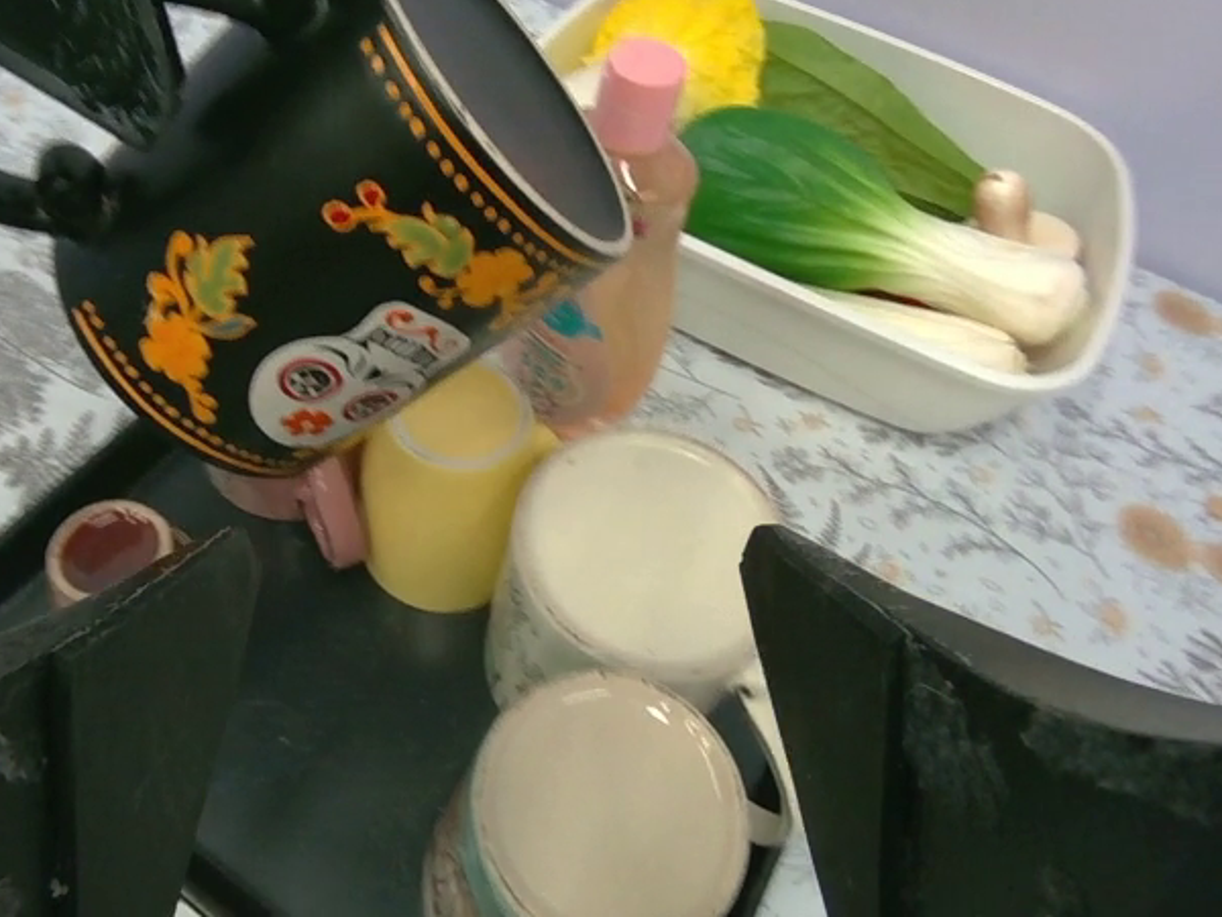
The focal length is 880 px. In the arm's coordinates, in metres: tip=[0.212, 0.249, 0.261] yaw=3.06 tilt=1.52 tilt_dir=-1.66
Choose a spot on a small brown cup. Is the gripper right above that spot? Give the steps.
Small brown cup: pixel (110, 547)
Where the gripper would land: (476, 751)
Gap right in the picture ~ -0.131 m
Gap up in the picture ~ 0.083 m
Picture right, in the arm's axes = (cos(yaw), sin(yaw)) = (cos(3.06), sin(3.06)) = (-0.997, 0.082)
Picture up, in the arm's axes = (-sin(yaw), cos(yaw)) = (-0.082, -0.997)
Move = gap right * picture right + gap up * picture up = -0.131 * (-0.997, 0.082) + 0.083 * (-0.082, -0.997) = (0.124, -0.093) m
New position = tip + move = (0.212, 0.249) + (0.124, -0.093) = (0.336, 0.156) m
Length of the move = sqrt(0.124**2 + (-0.093)**2) = 0.155 m
Lined up (within 0.02 m)? 0.155 >= 0.02, so no
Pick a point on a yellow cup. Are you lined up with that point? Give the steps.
Yellow cup: pixel (447, 473)
Where the gripper would land: (476, 751)
Gap right in the picture ~ -0.012 m
Gap up in the picture ~ 0.113 m
Picture right, in the arm's axes = (cos(yaw), sin(yaw)) = (cos(3.06), sin(3.06)) = (-0.997, 0.082)
Picture up, in the arm's axes = (-sin(yaw), cos(yaw)) = (-0.082, -0.997)
Move = gap right * picture right + gap up * picture up = -0.012 * (-0.997, 0.082) + 0.113 * (-0.082, -0.997) = (0.003, -0.114) m
New position = tip + move = (0.212, 0.249) + (0.003, -0.114) = (0.215, 0.135) m
Length of the move = sqrt(0.003**2 + (-0.114)**2) = 0.114 m
Lined up (within 0.02 m)? 0.114 >= 0.02, so no
